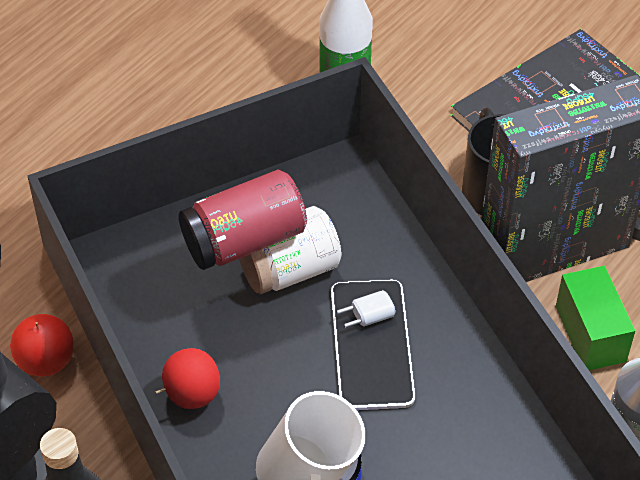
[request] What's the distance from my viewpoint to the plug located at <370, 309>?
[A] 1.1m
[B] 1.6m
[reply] B
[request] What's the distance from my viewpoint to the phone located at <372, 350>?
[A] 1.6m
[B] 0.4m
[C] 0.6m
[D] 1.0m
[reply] A
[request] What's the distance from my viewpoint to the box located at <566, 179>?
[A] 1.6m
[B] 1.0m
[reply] A
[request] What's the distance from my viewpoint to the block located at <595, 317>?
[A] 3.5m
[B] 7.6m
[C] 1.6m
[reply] C
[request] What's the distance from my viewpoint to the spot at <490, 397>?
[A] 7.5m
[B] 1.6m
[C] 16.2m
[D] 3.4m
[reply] B
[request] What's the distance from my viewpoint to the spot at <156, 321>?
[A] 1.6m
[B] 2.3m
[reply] A
